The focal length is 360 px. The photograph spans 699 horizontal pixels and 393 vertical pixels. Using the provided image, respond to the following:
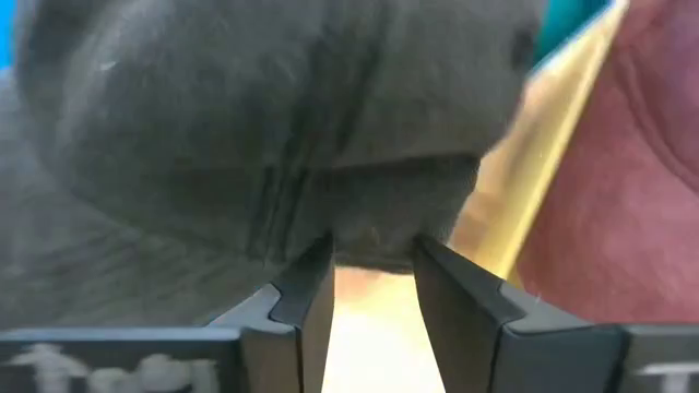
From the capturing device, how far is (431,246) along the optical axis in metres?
0.097

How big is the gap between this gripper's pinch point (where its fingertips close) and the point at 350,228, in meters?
0.015

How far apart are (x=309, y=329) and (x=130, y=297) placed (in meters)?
0.105

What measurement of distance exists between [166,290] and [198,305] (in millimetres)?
13

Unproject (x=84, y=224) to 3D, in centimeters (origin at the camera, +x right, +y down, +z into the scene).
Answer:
(-10.0, 1.0, 13.3)

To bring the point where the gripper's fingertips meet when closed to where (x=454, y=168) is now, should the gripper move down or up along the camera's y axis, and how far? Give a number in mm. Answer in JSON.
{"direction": "up", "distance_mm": 28}

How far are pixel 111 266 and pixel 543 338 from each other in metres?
0.145

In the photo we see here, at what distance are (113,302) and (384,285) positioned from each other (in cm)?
12.5

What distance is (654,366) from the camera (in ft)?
0.115

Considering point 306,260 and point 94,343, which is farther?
point 306,260

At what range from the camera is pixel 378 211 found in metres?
0.115

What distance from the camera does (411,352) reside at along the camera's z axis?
189mm

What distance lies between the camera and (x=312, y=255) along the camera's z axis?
0.089 meters

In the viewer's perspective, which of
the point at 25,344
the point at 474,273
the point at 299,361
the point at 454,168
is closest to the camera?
the point at 25,344

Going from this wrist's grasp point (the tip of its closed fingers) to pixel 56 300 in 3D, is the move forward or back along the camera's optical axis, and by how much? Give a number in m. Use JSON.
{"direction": "forward", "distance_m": 0.024}

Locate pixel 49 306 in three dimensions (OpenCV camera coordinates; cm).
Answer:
(-11.3, 4.1, 13.3)

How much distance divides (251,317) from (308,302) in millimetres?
10

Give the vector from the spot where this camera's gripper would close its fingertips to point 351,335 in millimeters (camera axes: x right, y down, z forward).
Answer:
(-10, 57, 85)

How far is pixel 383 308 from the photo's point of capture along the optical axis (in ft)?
0.633

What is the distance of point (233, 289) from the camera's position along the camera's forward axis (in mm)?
133

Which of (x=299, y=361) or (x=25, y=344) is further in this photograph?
(x=299, y=361)

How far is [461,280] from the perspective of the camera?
76 mm

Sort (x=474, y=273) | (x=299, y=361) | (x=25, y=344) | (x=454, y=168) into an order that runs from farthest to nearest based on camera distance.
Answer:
(x=454, y=168) > (x=474, y=273) > (x=299, y=361) > (x=25, y=344)

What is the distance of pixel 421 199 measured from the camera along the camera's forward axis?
0.114 m

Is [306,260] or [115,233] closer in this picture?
[306,260]

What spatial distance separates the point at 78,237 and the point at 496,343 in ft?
0.485

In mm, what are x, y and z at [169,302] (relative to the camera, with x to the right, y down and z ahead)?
(-68, 40, 134)
